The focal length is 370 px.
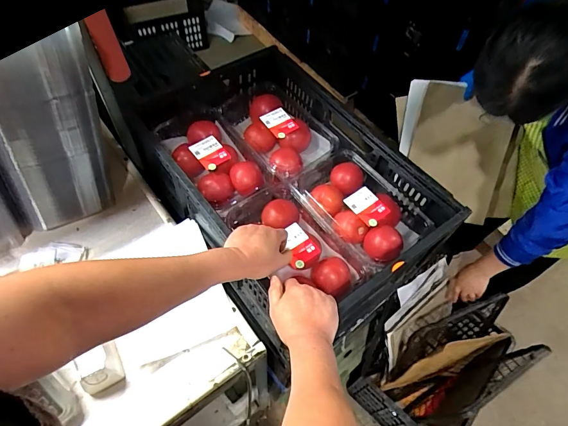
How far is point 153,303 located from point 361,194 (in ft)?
1.523

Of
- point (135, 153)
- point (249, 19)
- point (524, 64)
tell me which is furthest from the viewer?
point (249, 19)

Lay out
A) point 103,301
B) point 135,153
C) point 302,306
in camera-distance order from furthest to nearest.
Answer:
point 135,153, point 302,306, point 103,301

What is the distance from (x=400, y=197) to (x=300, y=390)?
0.526 metres

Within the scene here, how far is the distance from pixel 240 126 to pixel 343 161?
0.940 feet

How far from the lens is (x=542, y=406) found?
4.412 feet

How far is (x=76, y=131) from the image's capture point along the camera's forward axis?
0.667m

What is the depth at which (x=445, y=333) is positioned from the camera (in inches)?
49.14

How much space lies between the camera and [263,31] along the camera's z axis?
265.2 centimetres

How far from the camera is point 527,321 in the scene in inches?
57.70

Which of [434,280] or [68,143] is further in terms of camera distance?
[434,280]

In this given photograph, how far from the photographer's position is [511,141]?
3.700 feet

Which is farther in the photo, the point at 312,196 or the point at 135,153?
the point at 135,153

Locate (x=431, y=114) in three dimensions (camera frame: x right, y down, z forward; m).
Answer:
(0.482, -0.322, 1.205)

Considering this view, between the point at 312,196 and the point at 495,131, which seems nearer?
the point at 312,196

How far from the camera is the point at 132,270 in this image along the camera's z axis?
0.428 metres

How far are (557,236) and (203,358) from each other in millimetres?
796

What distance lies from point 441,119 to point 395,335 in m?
0.709

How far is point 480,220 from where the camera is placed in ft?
4.061

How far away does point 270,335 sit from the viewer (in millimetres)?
699

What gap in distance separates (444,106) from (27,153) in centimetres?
113.0

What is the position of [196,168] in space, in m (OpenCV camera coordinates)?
(-0.188, -0.096, 0.792)

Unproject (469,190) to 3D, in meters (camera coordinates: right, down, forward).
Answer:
(0.623, -0.074, 1.238)
